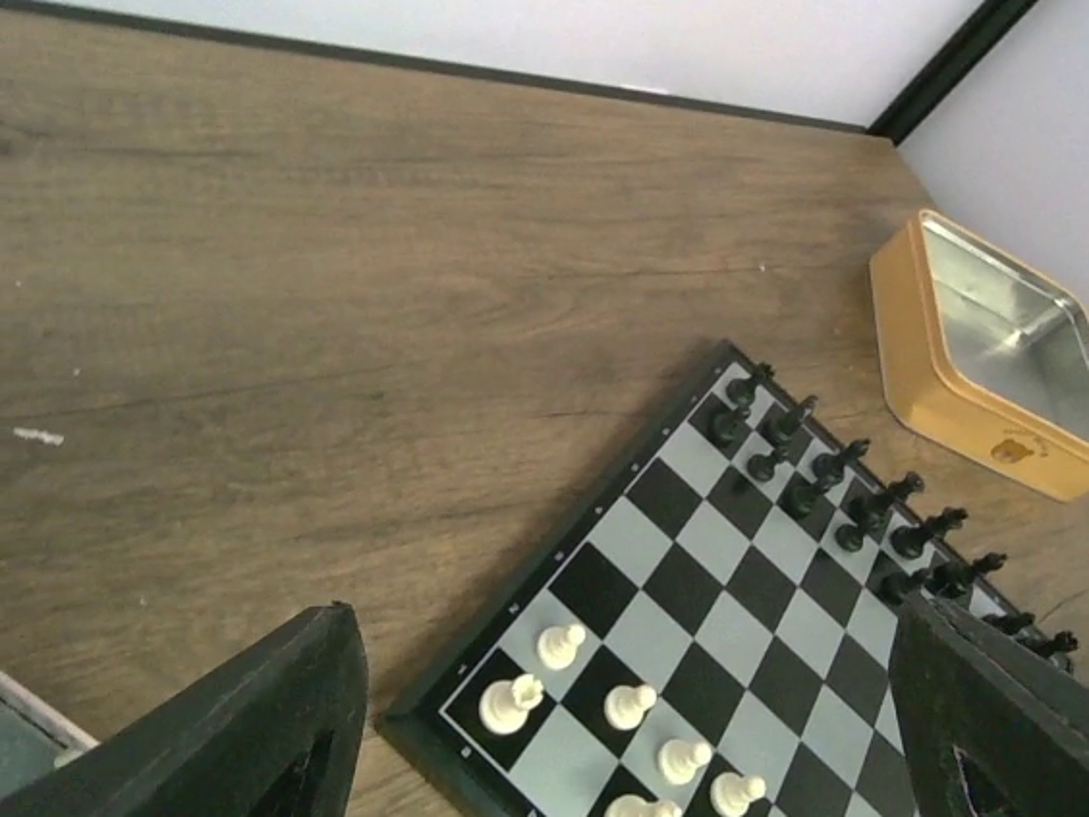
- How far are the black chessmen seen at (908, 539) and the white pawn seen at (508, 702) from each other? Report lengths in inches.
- 9.8 in
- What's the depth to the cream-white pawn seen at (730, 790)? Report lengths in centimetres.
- 29.2 cm
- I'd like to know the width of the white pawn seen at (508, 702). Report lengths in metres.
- 0.017 m
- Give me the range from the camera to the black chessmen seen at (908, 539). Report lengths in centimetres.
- 41.8 cm
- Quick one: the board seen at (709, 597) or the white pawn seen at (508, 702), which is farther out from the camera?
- the board
